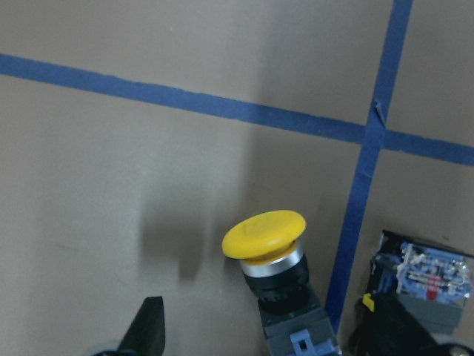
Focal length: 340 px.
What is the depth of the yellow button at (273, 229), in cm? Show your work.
True span: about 3.8 cm
Edge pixels: (222, 248), (303, 219)
Span in pixels = sqrt((303 - 222)^2 + (248 - 219)^2) = 86 px
Distance from the camera = focal length * true span / span in pixels = 340 * 3.8 / 86 = 15.0 cm
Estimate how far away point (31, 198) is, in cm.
17.5
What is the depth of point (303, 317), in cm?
14.6
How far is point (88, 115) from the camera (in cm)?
17.3
